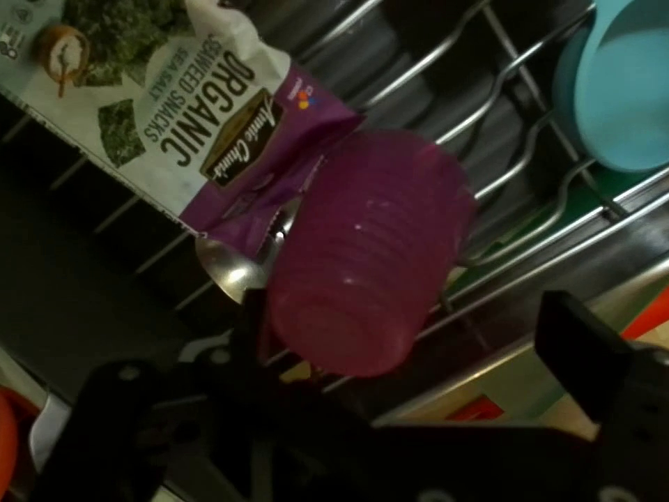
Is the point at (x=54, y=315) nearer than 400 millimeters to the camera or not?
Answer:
Yes
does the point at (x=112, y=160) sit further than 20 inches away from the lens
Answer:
No
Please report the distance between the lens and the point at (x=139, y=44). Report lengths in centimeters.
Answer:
Roughly 18.1 centimeters
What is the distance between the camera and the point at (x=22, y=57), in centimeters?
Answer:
Roughly 18.6 centimeters
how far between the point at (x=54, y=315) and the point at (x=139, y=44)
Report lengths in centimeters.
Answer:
Roughly 11.0 centimeters
